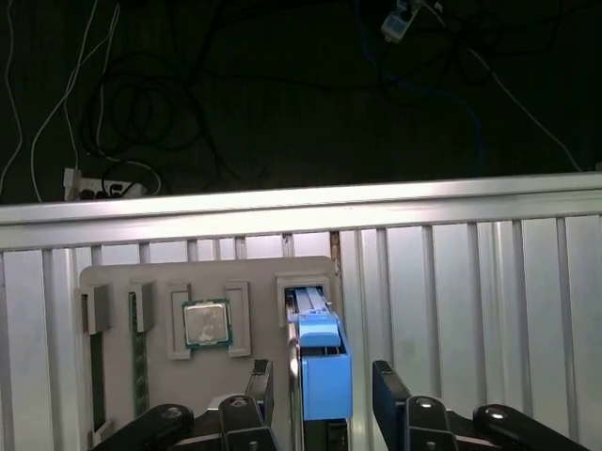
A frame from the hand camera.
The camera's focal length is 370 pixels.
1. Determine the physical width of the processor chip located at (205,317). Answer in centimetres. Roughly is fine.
3
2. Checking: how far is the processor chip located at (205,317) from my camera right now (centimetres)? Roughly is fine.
29
